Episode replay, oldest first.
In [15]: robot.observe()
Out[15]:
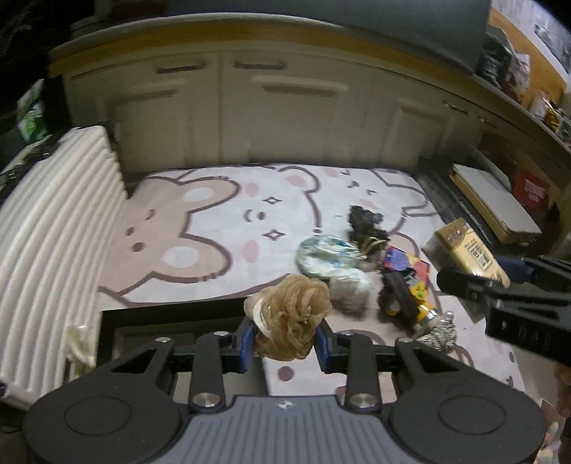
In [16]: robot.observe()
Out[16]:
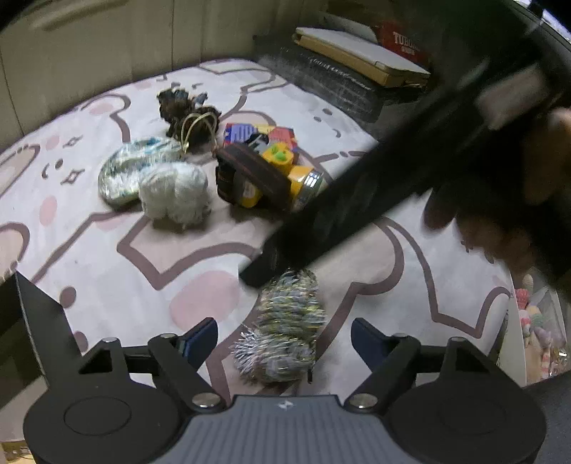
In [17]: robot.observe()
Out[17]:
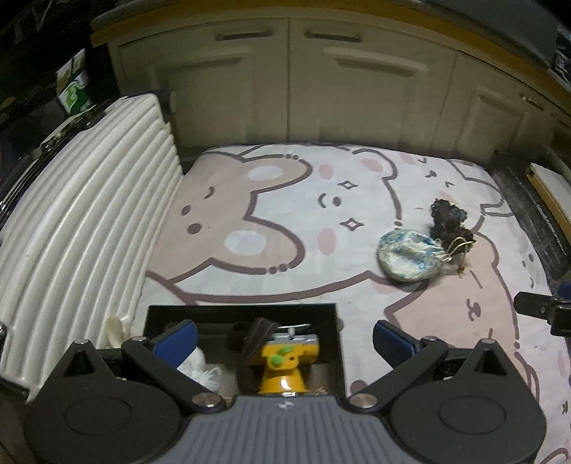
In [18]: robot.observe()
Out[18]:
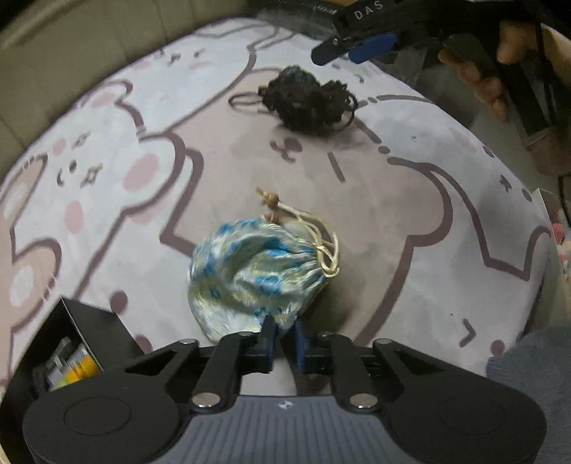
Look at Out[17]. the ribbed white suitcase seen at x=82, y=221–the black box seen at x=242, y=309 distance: 8 inches
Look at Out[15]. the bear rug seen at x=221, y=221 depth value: 19 inches
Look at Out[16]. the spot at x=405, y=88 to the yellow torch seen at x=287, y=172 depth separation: 6 inches
